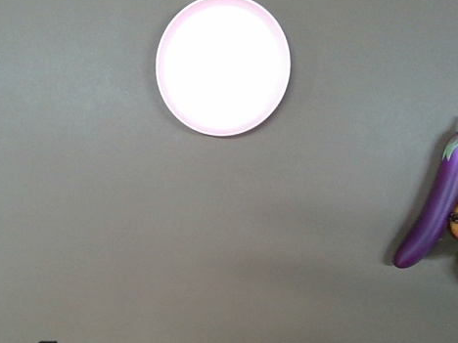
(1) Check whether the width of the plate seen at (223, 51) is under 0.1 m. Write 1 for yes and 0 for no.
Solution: 0
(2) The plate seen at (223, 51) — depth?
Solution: 0.566 m
